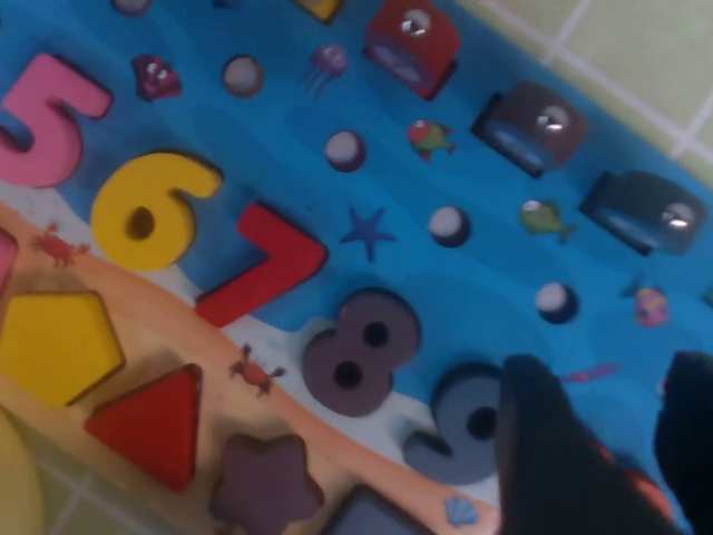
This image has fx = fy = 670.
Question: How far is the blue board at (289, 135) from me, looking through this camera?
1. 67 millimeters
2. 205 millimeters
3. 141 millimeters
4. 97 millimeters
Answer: 2

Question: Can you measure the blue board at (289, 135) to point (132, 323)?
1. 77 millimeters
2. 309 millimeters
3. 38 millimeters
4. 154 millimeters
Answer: 1

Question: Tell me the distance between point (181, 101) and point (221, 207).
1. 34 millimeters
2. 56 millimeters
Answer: 1

